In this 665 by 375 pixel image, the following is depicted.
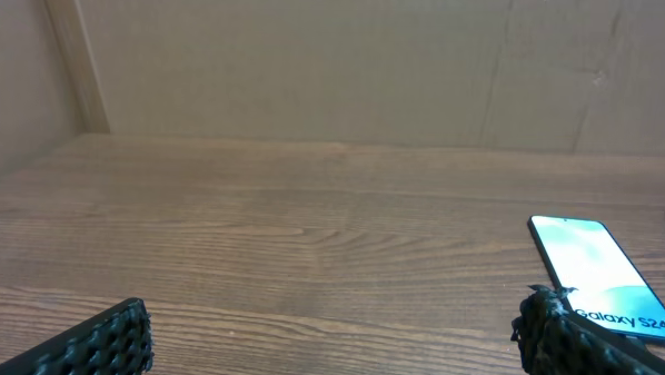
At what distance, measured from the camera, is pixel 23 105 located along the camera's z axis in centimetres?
56.6

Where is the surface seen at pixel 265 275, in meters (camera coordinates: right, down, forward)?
(-0.064, 0.084, 0.343)

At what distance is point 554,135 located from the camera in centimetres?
58.5

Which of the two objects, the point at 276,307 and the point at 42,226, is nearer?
the point at 276,307

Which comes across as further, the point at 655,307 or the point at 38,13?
the point at 38,13

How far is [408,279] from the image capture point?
0.339m

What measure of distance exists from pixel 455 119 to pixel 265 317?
0.444m

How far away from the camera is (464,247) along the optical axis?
380 mm

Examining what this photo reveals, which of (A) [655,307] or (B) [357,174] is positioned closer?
(A) [655,307]

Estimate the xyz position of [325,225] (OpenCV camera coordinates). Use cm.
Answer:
(-0.9, 4.3, 41.4)

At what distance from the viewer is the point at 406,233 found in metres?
0.402

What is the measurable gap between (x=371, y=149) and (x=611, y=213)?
32.8cm

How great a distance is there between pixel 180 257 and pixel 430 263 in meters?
0.253

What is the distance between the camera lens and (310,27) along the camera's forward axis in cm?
54.8

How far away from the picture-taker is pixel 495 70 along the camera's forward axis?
0.549m

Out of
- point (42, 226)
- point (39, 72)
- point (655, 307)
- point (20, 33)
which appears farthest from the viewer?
point (39, 72)

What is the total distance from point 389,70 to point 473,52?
0.407ft

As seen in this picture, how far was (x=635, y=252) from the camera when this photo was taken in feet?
1.223

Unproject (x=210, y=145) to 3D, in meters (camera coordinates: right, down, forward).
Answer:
(-0.210, -0.073, 0.618)

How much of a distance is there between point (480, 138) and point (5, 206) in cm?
69.1

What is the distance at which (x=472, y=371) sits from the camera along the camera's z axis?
0.259m

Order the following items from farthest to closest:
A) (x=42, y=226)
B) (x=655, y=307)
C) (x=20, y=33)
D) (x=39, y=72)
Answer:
(x=39, y=72)
(x=20, y=33)
(x=42, y=226)
(x=655, y=307)

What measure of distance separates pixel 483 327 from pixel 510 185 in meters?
0.261
